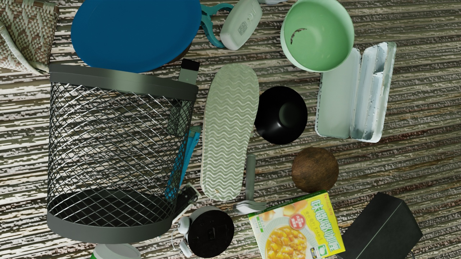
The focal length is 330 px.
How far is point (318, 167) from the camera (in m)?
0.69
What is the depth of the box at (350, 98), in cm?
68.4
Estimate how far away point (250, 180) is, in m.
0.63
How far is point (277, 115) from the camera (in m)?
0.65
